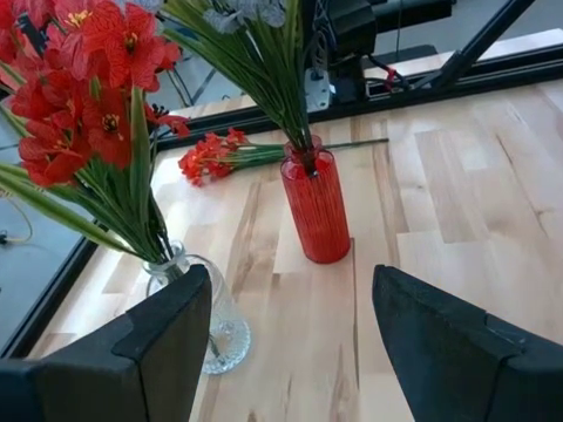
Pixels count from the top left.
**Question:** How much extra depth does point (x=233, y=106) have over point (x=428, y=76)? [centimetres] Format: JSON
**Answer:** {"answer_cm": 16.6}

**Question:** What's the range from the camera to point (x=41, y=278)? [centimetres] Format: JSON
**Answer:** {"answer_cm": 195.3}

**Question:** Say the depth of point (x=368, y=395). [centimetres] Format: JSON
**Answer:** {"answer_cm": 29.2}

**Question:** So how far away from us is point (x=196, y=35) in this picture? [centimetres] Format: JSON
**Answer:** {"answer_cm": 25.8}

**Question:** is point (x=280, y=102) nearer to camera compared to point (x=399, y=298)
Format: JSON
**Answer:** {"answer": false}

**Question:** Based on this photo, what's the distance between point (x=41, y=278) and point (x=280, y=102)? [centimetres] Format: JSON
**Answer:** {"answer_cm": 214.4}

